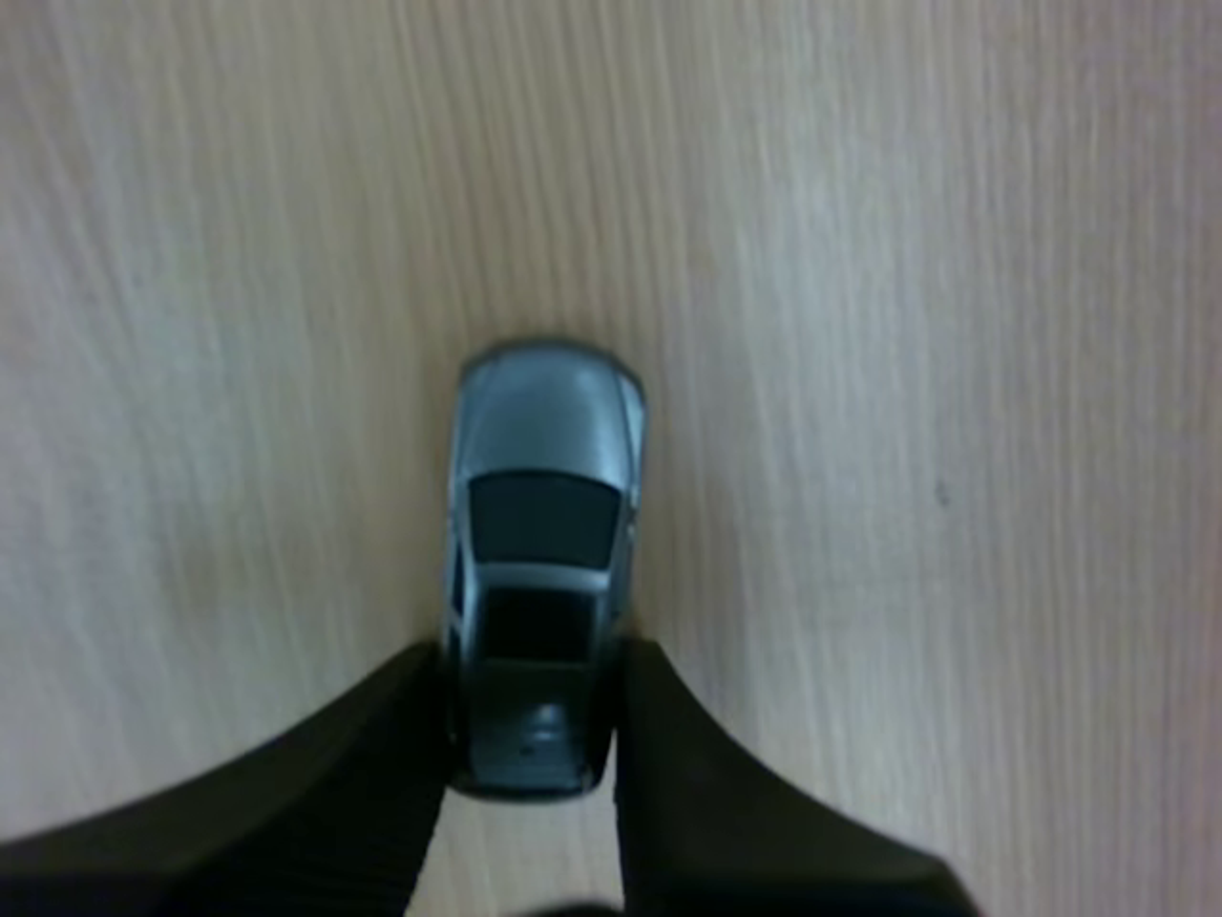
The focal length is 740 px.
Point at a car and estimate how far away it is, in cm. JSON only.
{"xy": [548, 415], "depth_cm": 9.6}
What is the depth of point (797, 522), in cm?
11.4
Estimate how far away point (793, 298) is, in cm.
10.5
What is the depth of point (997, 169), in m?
0.104
